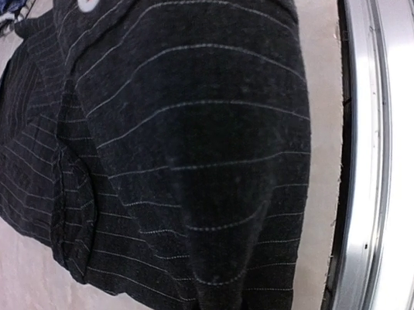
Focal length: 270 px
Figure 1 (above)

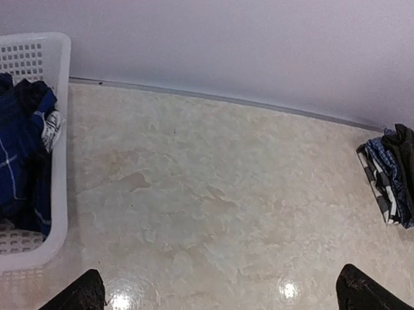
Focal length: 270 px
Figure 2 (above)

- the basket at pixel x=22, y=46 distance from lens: 13.1 inches.
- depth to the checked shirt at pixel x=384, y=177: 18.1 inches.
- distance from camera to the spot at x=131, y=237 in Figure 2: 12.2 inches.
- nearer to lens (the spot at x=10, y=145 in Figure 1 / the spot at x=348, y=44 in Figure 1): The spot at x=348, y=44 in Figure 1.
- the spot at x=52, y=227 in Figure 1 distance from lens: 7.7 inches.
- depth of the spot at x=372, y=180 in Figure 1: 4.5 inches.
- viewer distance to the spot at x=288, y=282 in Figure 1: 4.3 inches.
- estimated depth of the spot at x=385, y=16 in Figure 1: 4.7 inches.
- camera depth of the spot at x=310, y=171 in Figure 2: 18.2 inches.
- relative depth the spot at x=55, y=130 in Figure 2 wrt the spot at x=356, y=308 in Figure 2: 6.2 inches.
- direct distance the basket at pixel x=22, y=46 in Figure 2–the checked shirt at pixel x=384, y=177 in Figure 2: 26.9 inches.
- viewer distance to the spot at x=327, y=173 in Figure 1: 4.9 inches.
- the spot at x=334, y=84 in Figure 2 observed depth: 21.3 inches.
